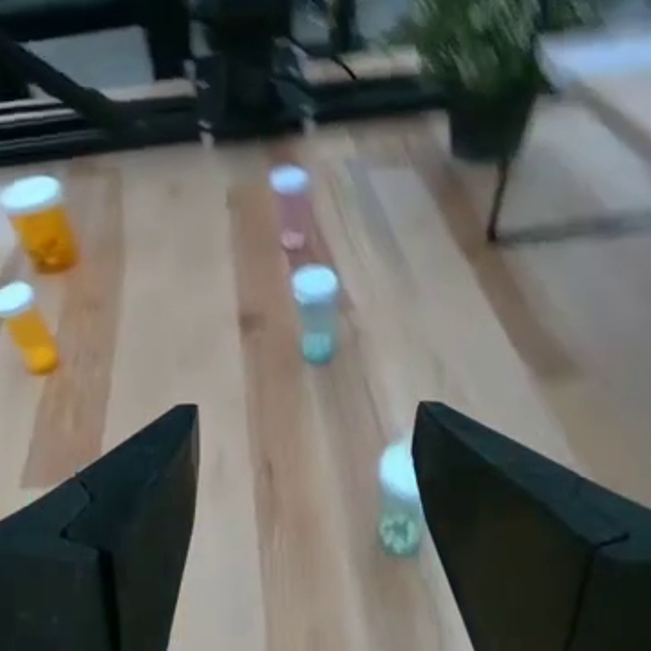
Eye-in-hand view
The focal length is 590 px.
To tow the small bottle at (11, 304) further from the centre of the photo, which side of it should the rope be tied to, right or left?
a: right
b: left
b
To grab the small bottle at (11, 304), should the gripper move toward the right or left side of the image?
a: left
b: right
a
